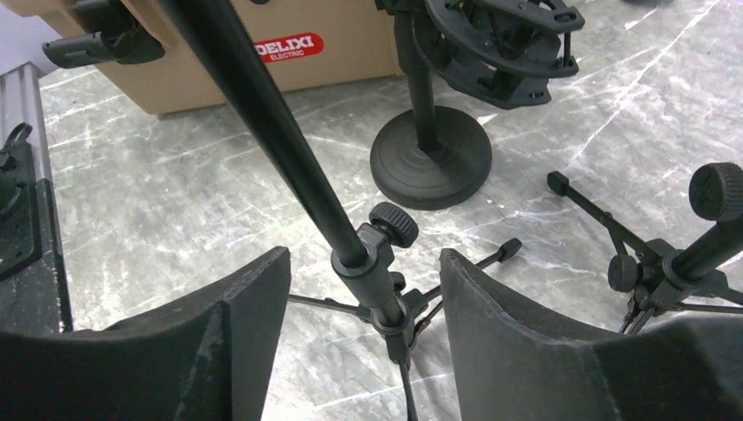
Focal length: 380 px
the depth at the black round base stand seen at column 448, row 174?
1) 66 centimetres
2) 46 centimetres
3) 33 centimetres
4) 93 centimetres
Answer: 3
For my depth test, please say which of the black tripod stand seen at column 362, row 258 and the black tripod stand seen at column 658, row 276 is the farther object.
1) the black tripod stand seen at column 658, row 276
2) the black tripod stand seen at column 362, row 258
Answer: 1
